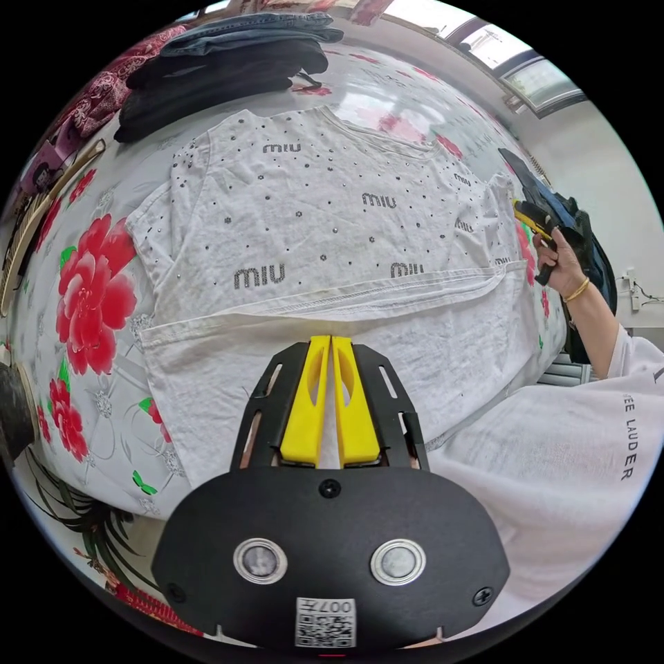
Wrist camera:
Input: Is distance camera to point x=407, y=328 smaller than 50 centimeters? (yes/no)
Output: Yes.
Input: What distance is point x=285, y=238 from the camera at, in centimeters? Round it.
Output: About 17 centimeters.
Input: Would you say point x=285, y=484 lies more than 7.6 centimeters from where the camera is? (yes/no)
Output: No.
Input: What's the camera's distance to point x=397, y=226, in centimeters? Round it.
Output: About 20 centimeters.
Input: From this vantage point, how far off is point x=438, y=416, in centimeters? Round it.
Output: About 21 centimeters.
